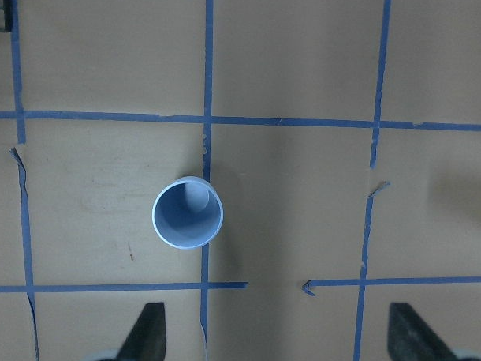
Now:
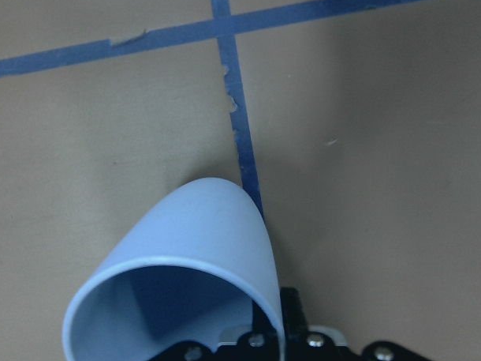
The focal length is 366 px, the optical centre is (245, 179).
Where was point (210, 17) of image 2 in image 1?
[202, 115]
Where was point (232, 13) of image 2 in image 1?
[211, 115]
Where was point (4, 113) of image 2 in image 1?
[104, 134]
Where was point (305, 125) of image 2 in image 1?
[233, 165]
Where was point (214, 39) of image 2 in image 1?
[202, 124]
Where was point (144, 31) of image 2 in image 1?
[174, 114]
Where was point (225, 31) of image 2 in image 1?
[208, 121]
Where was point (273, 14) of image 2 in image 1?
[227, 119]
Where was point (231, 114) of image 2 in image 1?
[203, 154]
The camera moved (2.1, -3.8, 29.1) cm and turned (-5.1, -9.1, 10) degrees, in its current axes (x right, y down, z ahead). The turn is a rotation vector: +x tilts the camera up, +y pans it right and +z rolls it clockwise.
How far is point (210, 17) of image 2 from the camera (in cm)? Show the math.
In image 1: (202, 115)
Lens distortion: small
Corrected for the turn = (202, 115) rotated by (5.1, 9.1, -10) degrees = (246, 85)
Disparity in y = 85 - 17 = 68 px
Pixels from centre = 85 - 179 = -94 px
Depth = (focal length * move down - pixels from centre * move ahead) / disparity = (366 * (-3.8) - (-94) * 29.1) / 68 = (-1390.8 - (-2735.4)) / 68 = 1344.6 / 68 = 19.8 cm
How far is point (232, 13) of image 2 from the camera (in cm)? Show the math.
In image 1: (211, 115)
Lens distortion: small
Corrected for the turn = (211, 115) rotated by (5.1, 9.1, -10) degrees = (255, 83)
Disparity in y = 83 - 13 = 70 px
Pixels from centre = 83 - 179 = -96 px
Depth = (focal length * move down - pixels from centre * move ahead) / disparity = (366 * (-3.8) - (-96) * 29.1) / 70 = (-1390.8 - (-2793.6)) / 70 = 1402.8 / 70 = 20.0 cm
